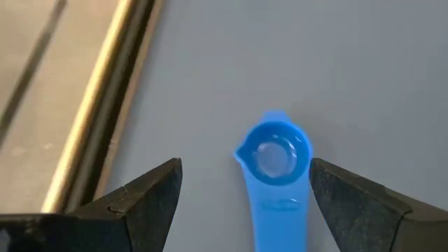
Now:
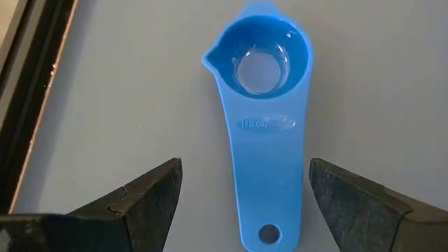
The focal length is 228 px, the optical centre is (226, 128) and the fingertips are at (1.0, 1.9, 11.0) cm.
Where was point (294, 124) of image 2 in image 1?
[300, 205]
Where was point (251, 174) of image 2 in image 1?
[270, 241]
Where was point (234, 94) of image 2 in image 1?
[256, 181]
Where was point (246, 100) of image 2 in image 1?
[266, 186]
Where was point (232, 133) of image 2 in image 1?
[255, 210]
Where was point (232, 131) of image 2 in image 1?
[254, 209]
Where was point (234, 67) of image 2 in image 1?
[255, 158]
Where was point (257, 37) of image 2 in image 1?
[272, 135]
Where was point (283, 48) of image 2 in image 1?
[291, 144]
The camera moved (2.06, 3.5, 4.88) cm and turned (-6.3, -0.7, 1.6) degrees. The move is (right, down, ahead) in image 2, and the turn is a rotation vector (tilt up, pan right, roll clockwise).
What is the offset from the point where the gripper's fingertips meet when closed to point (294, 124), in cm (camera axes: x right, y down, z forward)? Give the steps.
Same point in image 1: (300, 205)
Lens distortion: small
Without the rotation = (300, 205) rotated by (6.3, 0.7, -1.6) degrees = (303, 176)
Parallax in y = 176 - 124 = 52 px
Pixels from centre = 176 - 128 = 48 px
Depth = (focal length * move down - pixels from centre * move ahead) / parallax = (228 * 3.5 - 48 * 4.88) / 52 = (798 - 234.24) / 52 = 563.76 / 52 = 10.8 cm
Right of the camera = (x - centre x) * depth / focal length = (294 - 226) * 10.8 / 228 = 3.2 cm
Down from the camera = (y - centre y) * depth / focal length = (124 - 128) * 10.8 / 228 = -0.2 cm
From the fingertips = (right, down, depth) - fingertips = (3.2, -0.2, 10.8) - (1.0, 1.9, 11.0) = (2.2, -2.1, -0.2) cm
Would closing now pinch that exact spot? no
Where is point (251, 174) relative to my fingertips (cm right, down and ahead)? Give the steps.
Same point in image 1: (270, 241)
Lens distortion: small
Without the rotation = (270, 241) rotated by (6.3, 0.7, -1.6) degrees = (273, 210)
Parallax in y = 210 - 174 = 36 px
Pixels from centre = 210 - 128 = 82 px
Depth = (focal length * move down - pixels from centre * move ahead) / parallax = (228 * 3.5 - 82 * 4.88) / 36 = (798 - 400.16) / 36 = 397.84 / 36 = 11.1 cm
Right of the camera = (x - centre x) * depth / focal length = (251 - 226) * 11.1 / 228 = 1.2 cm
Down from the camera = (y - centre y) * depth / focal length = (174 - 128) * 11.1 / 228 = 2.2 cm
From the fingertips = (right, down, depth) - fingertips = (1.2, 2.2, 11.1) - (1.0, 1.9, 11.0) = (0.2, 0.3, 0.1) cm
Would closing now pinch that exact spot? yes
